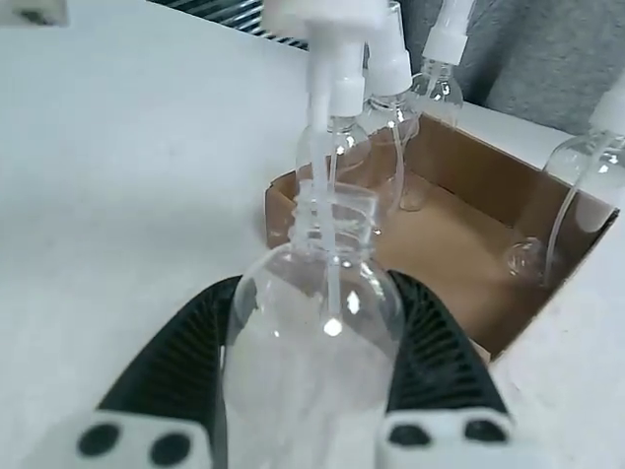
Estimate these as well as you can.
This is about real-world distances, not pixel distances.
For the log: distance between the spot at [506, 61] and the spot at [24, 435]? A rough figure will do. 19 in
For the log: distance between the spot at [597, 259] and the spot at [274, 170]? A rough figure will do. 11 in
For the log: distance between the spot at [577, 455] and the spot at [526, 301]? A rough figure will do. 4 in
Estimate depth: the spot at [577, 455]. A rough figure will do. 9 in
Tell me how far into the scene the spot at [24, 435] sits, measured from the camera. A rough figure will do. 9 in
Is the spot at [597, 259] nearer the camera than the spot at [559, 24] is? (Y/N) Y
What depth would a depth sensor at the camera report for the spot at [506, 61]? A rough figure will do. 18 in
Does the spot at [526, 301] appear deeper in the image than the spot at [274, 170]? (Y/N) N
